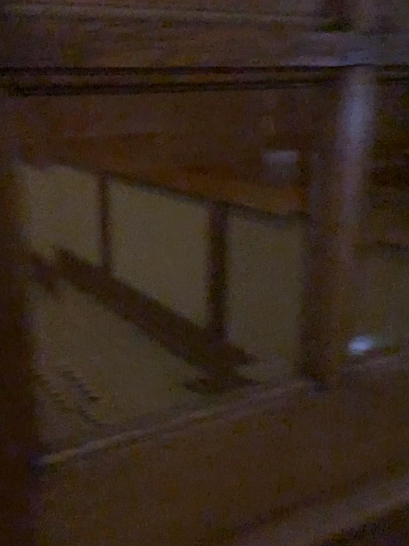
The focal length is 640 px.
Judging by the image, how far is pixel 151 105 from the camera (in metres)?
3.07

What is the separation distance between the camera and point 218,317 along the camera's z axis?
9.60ft

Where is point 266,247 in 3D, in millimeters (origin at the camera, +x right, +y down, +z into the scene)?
(244, -99, 2551)

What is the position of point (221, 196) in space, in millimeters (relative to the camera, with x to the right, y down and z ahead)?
(70, -322, 2720)

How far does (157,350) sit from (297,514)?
2.67m

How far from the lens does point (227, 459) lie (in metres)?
0.70

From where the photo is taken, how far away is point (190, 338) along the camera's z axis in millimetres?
3112

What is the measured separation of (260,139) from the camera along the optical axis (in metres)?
2.41

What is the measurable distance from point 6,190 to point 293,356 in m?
0.43

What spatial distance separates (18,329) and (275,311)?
7.02 feet

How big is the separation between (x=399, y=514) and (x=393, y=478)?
0.09m

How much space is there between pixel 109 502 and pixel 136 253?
2837mm

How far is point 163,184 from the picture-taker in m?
3.04

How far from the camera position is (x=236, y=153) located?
257 centimetres

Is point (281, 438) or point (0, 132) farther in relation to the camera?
point (281, 438)

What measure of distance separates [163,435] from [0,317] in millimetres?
240

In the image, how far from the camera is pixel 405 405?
733 mm

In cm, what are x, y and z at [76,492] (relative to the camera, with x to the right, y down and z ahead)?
(-12, 21, 60)

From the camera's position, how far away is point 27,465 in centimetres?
54
